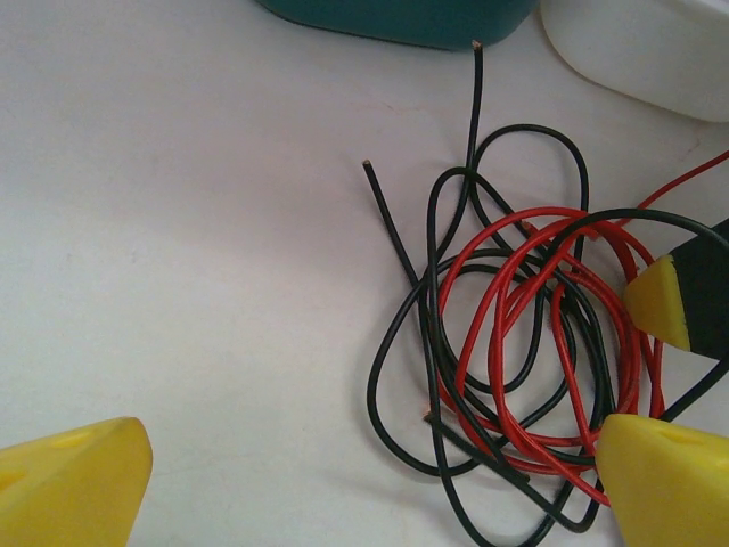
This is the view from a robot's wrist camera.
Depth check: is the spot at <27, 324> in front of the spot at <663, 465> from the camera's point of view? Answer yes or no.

no

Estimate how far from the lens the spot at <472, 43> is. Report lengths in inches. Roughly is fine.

8 inches

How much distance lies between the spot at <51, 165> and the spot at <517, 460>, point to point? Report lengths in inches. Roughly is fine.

8 inches

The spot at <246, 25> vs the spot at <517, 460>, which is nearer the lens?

the spot at <517, 460>

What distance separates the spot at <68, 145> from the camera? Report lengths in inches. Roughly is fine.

6 inches

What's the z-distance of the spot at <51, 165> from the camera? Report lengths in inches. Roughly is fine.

6 inches

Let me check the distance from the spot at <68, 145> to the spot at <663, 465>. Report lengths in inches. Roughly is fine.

8 inches

